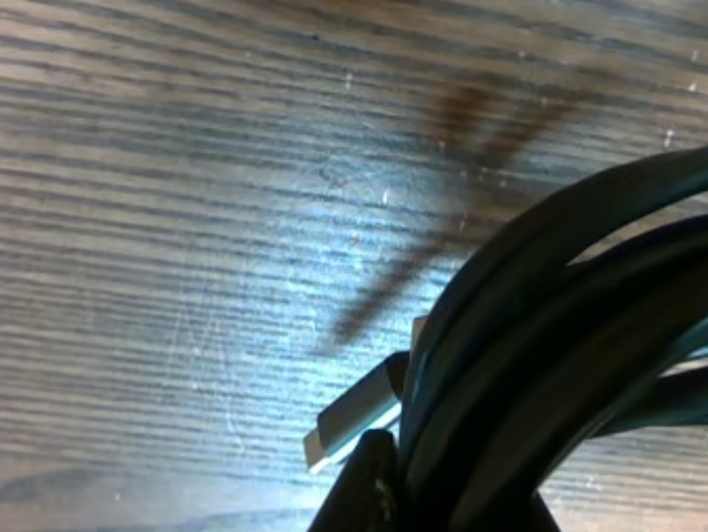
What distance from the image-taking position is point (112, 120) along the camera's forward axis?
126 millimetres

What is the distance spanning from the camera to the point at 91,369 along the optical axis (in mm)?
156

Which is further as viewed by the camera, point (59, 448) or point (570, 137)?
point (59, 448)

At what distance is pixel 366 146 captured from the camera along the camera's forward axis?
12.4 centimetres

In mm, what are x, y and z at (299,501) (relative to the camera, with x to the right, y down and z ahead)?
(-12, 57, 173)

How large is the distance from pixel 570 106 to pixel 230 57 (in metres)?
0.060

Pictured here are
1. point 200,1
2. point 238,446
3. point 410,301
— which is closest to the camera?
point 200,1

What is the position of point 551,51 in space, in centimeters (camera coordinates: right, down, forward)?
(3.4, -3.7, 11.2)

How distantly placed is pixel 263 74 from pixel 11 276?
68 mm

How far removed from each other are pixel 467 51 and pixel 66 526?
0.151 m

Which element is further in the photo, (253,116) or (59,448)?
(59,448)

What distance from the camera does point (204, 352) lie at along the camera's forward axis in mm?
151

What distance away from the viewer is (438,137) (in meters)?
0.122

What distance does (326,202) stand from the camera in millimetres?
131

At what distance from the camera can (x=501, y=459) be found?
7.5cm

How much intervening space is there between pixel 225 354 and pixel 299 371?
0.052 ft

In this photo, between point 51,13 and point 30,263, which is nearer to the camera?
point 51,13

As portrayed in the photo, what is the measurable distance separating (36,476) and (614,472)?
0.449ft

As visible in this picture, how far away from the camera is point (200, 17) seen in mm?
115

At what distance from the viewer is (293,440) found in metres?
0.162

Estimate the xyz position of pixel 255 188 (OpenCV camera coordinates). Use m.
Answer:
(-0.018, -0.015, 0.130)

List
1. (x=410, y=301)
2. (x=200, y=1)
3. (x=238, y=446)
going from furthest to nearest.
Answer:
(x=238, y=446)
(x=410, y=301)
(x=200, y=1)
